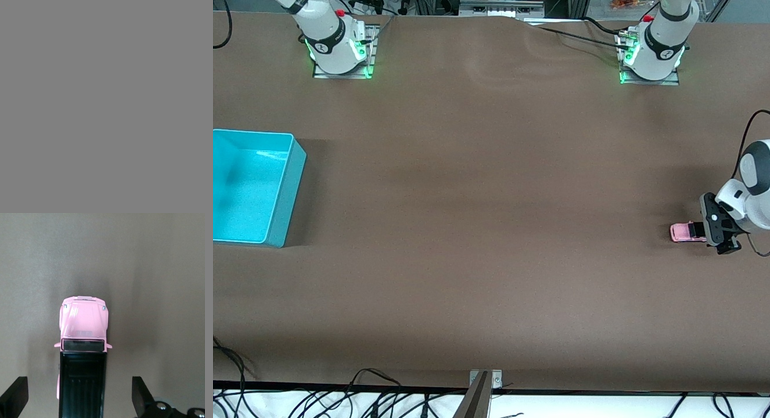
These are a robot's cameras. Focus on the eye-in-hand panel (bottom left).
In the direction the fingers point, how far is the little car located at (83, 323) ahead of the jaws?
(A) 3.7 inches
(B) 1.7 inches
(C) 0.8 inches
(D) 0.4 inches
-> (D) 0.4 inches
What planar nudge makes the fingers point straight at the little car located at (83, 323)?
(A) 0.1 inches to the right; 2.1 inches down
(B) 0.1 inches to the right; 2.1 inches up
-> (B) 0.1 inches to the right; 2.1 inches up
